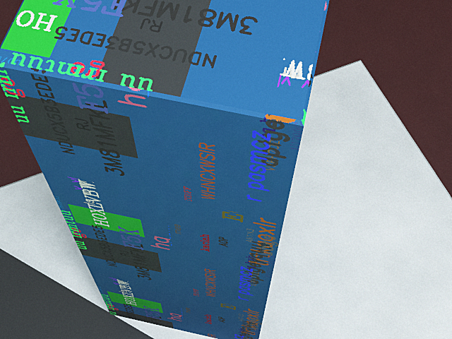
Prompt: What is the depth value of the spot at pixel (370, 54)?
Response: About 1.40m

Prompt: Which is the more distant of the spot at pixel (0, 113) and the spot at pixel (104, 227)?
Response: The spot at pixel (0, 113)

Prompt: Not the pixel distance, the real one: how far is the spot at pixel (116, 258) from the spot at pixel (104, 227)?
Response: About 0.03m

Prompt: Less than 0.093m between the lens and the spot at pixel (81, 222)?
Response: No

Prompt: What is the distance between the camera and the spot at pixel (164, 44)?
Response: About 0.16m

Prompt: Need the closer of the spot at pixel (116, 258) and the spot at pixel (450, 153) to the camera.
Response: The spot at pixel (116, 258)

